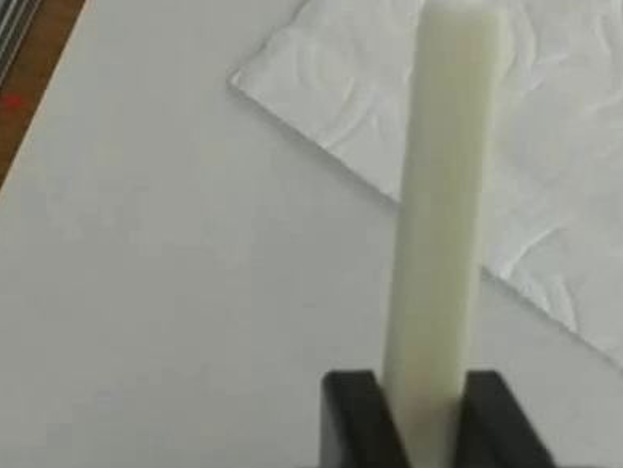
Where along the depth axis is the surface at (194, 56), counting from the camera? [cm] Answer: 30.7 centimetres
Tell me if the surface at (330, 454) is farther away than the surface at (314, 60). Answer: no
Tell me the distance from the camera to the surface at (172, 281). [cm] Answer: 28.1 centimetres
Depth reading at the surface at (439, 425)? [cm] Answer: 16.2 centimetres
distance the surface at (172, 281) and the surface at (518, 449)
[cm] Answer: 14.9 centimetres
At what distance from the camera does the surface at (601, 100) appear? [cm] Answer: 27.7 centimetres
